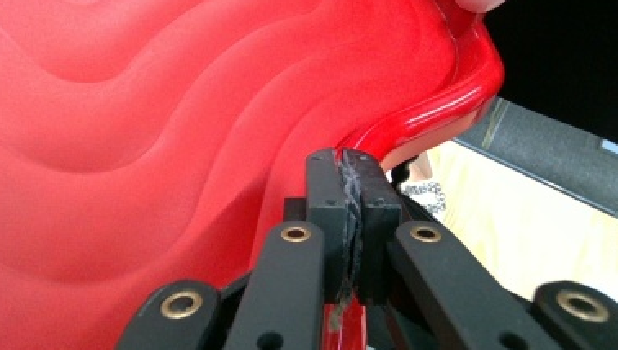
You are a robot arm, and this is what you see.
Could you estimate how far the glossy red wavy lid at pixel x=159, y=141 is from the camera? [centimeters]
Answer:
It's roughly 13.2 centimeters from the lens.
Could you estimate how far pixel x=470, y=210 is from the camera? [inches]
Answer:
It's about 19.7 inches away.
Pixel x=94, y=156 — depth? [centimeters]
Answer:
Estimated at 12.1 centimeters.
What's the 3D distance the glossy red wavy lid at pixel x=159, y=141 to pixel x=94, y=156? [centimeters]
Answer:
It's about 2.2 centimeters.
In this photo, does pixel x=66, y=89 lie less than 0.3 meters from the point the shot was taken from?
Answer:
yes
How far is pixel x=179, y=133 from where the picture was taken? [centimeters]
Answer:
It's 13.5 centimeters away.
